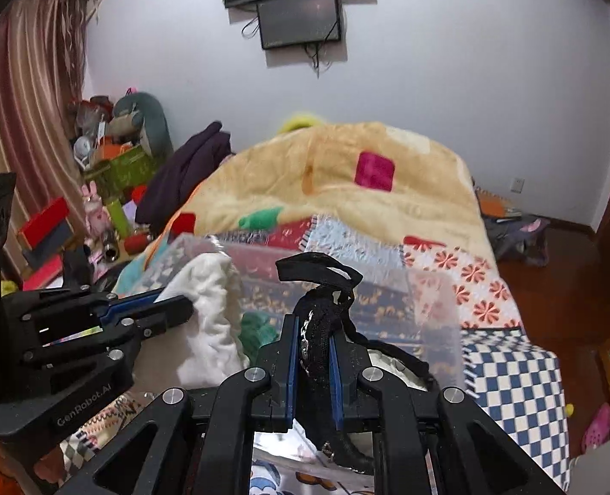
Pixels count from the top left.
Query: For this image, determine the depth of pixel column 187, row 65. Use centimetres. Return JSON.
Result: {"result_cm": 117.7}
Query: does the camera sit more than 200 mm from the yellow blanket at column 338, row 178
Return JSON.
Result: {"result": true}
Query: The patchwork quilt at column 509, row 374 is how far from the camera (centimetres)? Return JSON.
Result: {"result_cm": 17.3}
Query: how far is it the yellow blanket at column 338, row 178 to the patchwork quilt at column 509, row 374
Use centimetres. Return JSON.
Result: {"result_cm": 48.8}
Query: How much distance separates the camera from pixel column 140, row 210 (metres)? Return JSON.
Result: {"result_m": 0.718}
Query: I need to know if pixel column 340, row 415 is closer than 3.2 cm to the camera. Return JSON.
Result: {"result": false}
